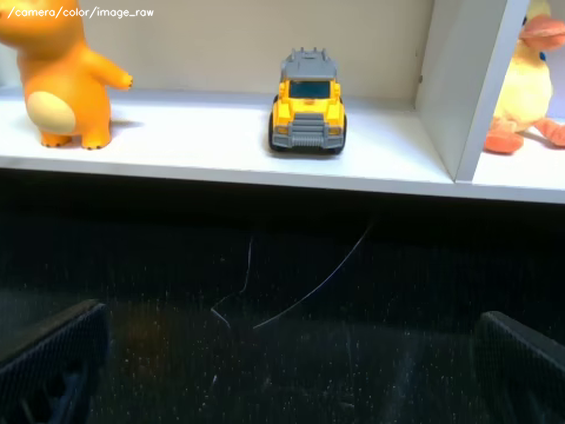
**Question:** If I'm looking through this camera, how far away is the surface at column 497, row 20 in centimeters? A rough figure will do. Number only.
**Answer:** 24

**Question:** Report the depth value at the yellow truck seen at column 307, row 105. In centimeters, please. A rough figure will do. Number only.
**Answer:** 29

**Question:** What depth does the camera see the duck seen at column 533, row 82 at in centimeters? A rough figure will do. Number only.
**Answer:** 33

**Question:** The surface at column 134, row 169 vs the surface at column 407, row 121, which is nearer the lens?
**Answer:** surface at column 134, row 169

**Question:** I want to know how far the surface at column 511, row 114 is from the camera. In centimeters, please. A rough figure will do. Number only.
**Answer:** 34

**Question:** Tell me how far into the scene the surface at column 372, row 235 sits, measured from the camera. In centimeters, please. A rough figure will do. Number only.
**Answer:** 38

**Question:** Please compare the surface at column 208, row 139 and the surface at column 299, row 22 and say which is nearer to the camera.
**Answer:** surface at column 208, row 139

